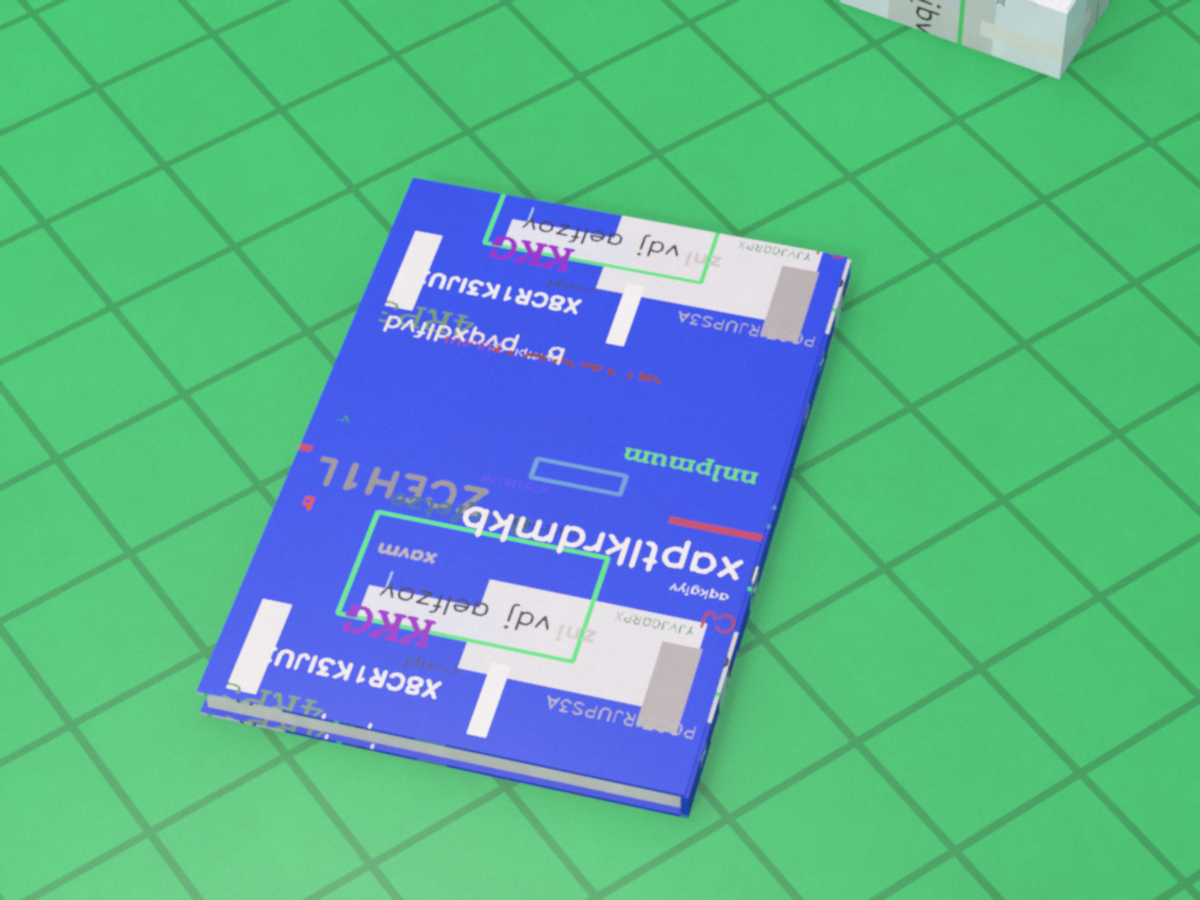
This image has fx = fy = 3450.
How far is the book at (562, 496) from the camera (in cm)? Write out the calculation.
Actual size ≈ 13.0 cm
Edges: (310, 421), (766, 558)
Size in pixels = √((766 - 310)² + (558 - 421)²) = 476 px
Depth = focal length × actual size / size in pixels = 3450 × 13.0 / 476 = 94.2 cm
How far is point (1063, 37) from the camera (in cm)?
101.1
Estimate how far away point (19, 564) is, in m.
0.913
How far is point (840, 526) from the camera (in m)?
0.917
